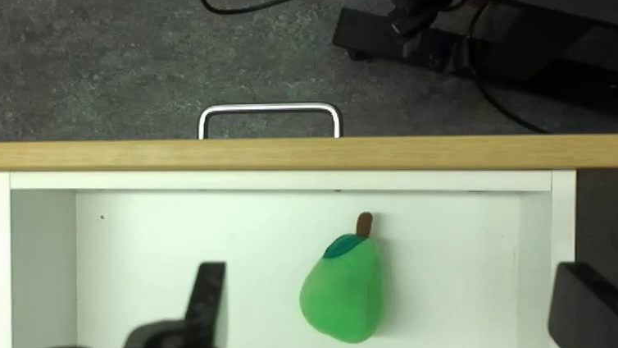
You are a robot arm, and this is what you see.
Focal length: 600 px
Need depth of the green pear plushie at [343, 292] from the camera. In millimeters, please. 395 millimeters.
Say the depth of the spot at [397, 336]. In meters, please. Depth: 0.482 meters.
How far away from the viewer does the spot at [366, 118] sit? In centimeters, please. It's 119.0 centimeters away.
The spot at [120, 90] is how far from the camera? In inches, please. Around 50.2 inches.
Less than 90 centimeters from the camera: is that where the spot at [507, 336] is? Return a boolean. True
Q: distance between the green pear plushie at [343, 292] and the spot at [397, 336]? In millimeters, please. Roughly 113 millimeters.
